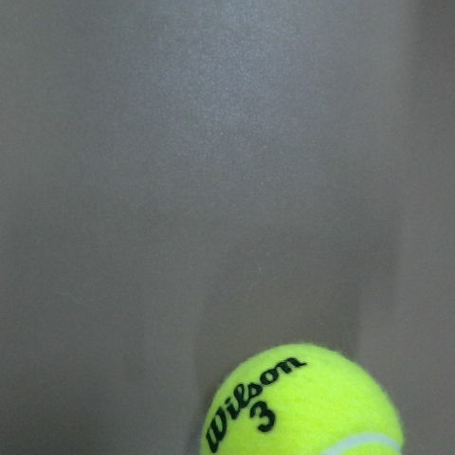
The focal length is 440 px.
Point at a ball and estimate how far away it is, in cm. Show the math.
Pixel: (297, 398)
Endpoints: (213, 399), (389, 399)
Size in the image = 389 - 213 = 176 px
Actual size ≈ 6.3 cm
Depth = focal length · actual size / size in the image = 440 · 6.3 / 176 = 15.8 cm
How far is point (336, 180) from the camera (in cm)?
20.0
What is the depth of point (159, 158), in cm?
18.9
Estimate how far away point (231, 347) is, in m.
0.189
